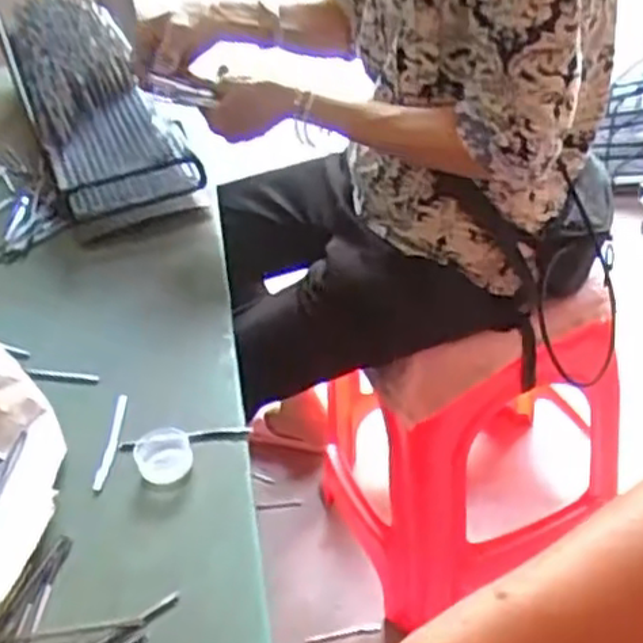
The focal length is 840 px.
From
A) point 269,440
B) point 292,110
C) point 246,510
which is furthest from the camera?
point 269,440

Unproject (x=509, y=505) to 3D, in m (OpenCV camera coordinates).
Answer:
(0.317, 0.310, 1.377)

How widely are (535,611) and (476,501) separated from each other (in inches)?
43.65

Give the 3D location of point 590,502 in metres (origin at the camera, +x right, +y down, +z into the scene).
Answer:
(0.390, 0.263, 1.172)

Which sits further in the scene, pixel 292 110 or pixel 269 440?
pixel 269 440

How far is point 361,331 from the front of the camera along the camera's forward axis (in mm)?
935

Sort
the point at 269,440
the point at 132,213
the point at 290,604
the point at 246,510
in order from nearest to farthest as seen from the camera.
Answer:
the point at 246,510 < the point at 132,213 < the point at 290,604 < the point at 269,440

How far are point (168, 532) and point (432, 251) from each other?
42.7 cm

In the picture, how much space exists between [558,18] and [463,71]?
124 millimetres

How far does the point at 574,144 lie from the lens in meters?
0.883

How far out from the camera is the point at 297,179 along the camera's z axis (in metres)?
1.222

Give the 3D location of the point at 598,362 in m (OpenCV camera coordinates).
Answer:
(0.350, 0.052, 1.027)

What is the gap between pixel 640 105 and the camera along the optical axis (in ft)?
6.961

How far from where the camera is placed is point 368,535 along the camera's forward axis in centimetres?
119.3

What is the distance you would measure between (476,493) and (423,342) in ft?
1.808

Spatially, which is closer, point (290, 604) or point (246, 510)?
point (246, 510)

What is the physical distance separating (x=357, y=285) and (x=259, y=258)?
1.193 feet

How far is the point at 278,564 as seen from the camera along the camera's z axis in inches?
52.02

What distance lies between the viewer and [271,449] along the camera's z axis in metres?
1.517

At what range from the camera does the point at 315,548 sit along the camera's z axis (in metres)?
1.350

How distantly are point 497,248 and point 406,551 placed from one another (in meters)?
0.472

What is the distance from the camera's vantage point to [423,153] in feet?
2.641

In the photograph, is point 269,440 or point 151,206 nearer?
point 151,206
